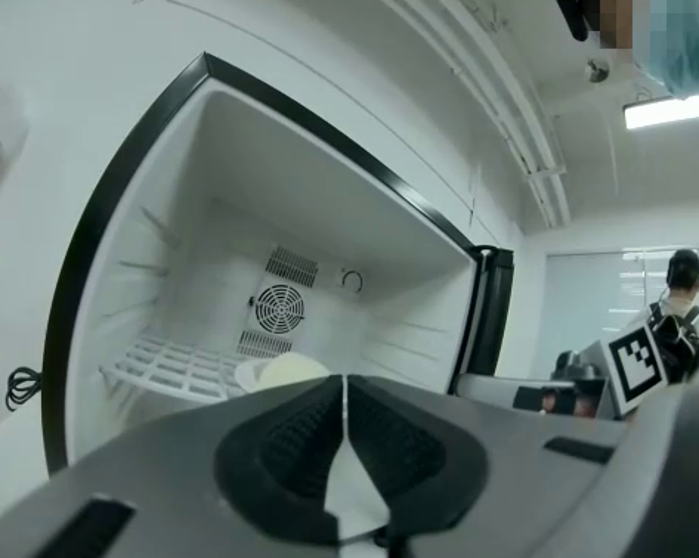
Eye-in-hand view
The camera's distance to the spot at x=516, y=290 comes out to 2083 millimeters.
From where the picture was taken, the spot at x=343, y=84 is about 936 millimeters away.
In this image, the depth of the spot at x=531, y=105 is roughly 1078 millimeters.
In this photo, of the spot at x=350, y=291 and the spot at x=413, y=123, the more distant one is the spot at x=413, y=123.
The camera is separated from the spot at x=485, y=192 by 1736 millimeters.
